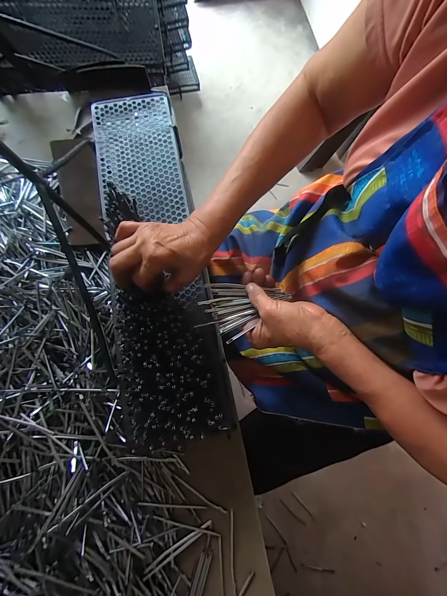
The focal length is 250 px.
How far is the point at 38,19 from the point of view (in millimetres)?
579

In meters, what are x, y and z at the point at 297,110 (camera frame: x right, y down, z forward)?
(0.086, -0.218, 0.295)

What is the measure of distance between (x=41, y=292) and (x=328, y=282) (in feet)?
1.468

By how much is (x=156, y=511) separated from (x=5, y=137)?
2.579 feet

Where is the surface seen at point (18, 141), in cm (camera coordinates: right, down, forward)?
(-45.2, -34.5, 55.7)

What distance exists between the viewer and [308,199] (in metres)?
0.447

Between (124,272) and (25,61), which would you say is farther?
(25,61)

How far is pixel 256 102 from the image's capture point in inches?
49.72

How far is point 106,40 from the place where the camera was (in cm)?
58.1

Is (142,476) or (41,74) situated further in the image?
(41,74)

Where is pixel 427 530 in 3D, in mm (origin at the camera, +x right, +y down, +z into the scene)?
(640, 729, 792)

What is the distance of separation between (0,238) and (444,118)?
2.094ft

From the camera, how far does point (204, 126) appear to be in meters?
1.244

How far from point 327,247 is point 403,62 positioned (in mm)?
166

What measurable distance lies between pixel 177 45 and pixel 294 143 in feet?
3.809

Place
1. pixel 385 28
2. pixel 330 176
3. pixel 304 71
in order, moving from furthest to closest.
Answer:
1. pixel 330 176
2. pixel 304 71
3. pixel 385 28

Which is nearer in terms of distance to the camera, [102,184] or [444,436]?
[444,436]

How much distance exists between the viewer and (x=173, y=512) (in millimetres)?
381

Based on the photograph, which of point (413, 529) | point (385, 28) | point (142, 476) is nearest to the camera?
point (385, 28)

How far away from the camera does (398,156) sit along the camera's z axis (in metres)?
0.204

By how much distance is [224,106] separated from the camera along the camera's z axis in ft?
4.150

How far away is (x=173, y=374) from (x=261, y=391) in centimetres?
23.7

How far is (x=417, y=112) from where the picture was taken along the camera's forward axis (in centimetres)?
19.9
